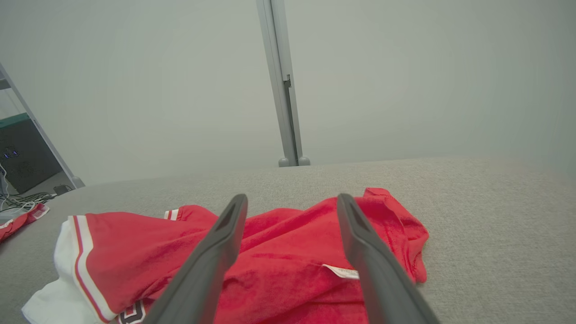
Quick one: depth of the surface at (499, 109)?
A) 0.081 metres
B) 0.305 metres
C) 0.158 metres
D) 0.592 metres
D

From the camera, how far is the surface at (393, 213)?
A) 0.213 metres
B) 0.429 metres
A

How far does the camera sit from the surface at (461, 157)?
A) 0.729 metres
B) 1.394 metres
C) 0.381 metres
C

